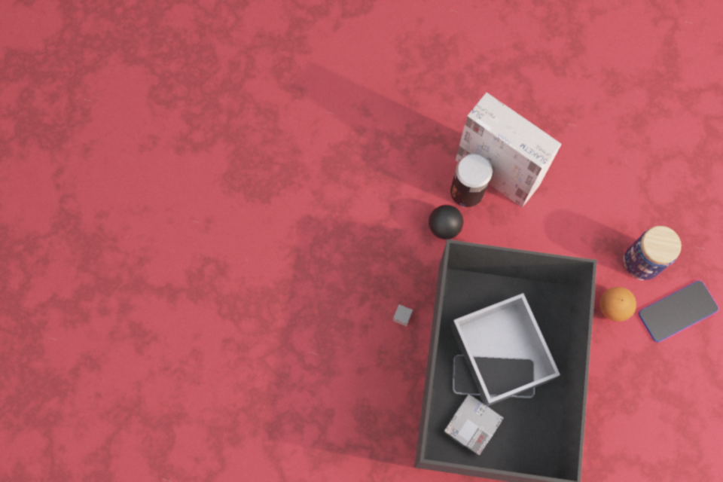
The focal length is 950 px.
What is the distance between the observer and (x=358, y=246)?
180.8 centimetres

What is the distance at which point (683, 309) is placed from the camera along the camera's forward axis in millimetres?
1766

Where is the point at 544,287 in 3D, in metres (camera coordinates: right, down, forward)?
(0.346, 0.087, 1.783)

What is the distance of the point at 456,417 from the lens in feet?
5.536

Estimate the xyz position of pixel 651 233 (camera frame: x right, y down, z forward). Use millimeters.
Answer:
(518, -14, 1688)

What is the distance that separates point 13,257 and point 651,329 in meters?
1.209

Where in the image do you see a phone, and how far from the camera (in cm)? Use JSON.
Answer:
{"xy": [678, 311], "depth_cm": 176.5}

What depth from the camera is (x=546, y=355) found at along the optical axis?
5.553 ft

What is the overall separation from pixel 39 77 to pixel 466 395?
1.057m

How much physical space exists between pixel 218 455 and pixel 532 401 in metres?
0.577

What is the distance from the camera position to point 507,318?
176.2 cm

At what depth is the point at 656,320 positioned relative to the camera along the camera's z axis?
1760 mm

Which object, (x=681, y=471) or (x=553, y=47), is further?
(x=553, y=47)

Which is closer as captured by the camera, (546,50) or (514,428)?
(514,428)

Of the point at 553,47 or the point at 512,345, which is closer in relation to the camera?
the point at 512,345

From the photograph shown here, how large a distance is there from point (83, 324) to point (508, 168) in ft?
2.753

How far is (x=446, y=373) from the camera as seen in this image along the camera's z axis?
68.36 inches

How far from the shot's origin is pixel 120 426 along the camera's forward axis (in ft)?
5.612

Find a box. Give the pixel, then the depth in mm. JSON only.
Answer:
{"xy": [507, 147], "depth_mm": 1653}
